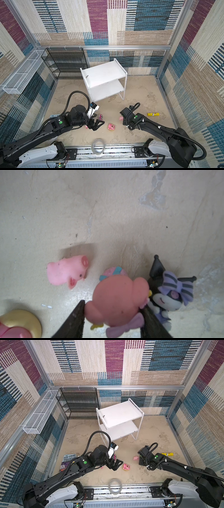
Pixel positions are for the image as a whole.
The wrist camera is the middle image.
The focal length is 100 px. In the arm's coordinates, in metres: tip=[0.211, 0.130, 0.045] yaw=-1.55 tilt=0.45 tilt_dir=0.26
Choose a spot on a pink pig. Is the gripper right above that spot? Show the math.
Pink pig: at (66, 271)
Going straight down, the gripper lands at: (110, 306)
Error right in the picture ≈ -0.044 m
Error up in the picture ≈ 0.030 m
Picture right, in the arm's axes = (cos(yaw), sin(yaw)) = (cos(-1.55), sin(-1.55)) = (0.021, -1.000)
Picture up, in the arm's axes = (-sin(yaw), cos(yaw)) = (1.000, 0.021)
Move = error right × picture right + error up × picture up = -0.044 × (0.021, -1.000) + 0.030 × (1.000, 0.021) = (0.029, 0.045) m
Goal = tip + move = (0.211, 0.130) + (0.029, 0.045) = (0.240, 0.175) m
Length of the move = √(0.029² + 0.045²) = 0.054 m
Lined up (within 0.02 m)? 0.054 ≥ 0.02, so no
